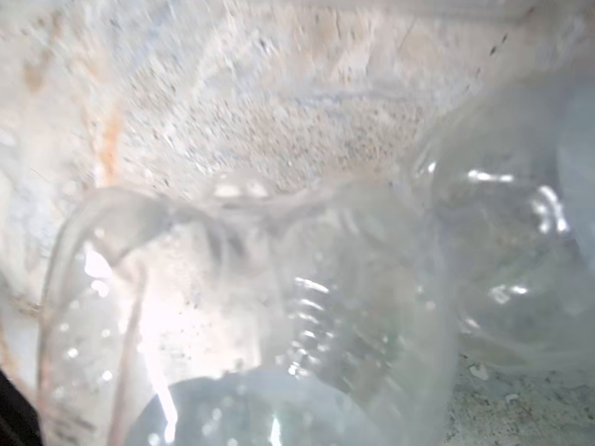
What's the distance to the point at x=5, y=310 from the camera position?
16.1 centimetres
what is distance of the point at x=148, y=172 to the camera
15.5 centimetres
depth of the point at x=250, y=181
15.0 centimetres
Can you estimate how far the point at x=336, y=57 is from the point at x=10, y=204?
13.6 centimetres
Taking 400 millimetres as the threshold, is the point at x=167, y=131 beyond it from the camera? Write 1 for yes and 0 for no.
0
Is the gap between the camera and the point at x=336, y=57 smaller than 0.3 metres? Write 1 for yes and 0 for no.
1
